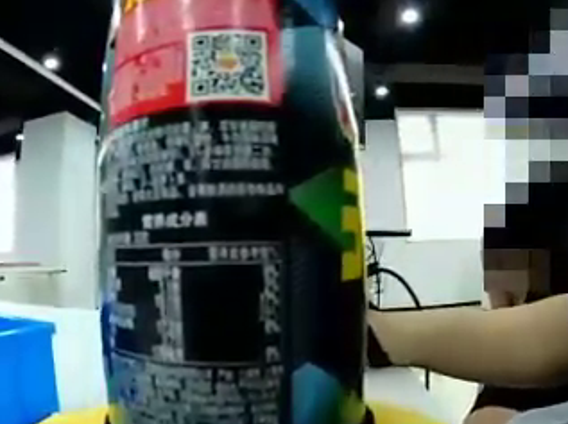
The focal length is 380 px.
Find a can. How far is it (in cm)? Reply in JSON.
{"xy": [232, 256], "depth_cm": 6.6}
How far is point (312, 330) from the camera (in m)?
0.07
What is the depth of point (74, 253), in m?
4.07
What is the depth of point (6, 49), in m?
2.62
